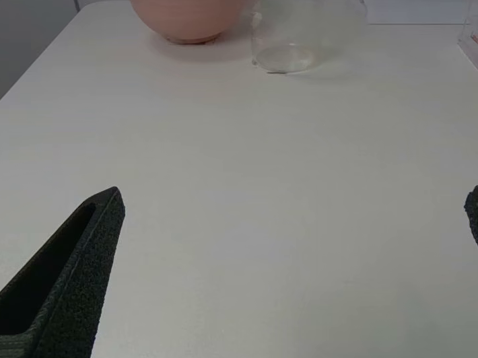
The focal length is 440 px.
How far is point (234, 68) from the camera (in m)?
0.458
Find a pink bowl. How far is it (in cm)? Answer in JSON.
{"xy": [188, 5], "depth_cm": 45.1}
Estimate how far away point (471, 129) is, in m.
0.370
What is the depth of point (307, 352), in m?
0.231
